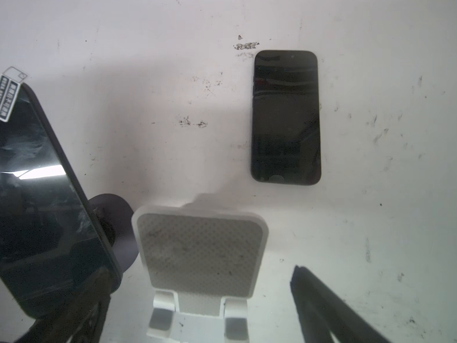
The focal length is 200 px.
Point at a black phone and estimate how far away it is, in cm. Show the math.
Position in the image: (286, 136)
Endpoints: (285, 183), (288, 50)
Span in pixels = √((288 - 285)² + (183 - 50)²) = 133 px
Actual span ≈ 14.6 cm
Depth = focal length × actual span / span in pixels = 200 × 14.6 / 133 = 22.0 cm
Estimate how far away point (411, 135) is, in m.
0.211
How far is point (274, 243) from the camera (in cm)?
19.8
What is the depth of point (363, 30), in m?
0.242
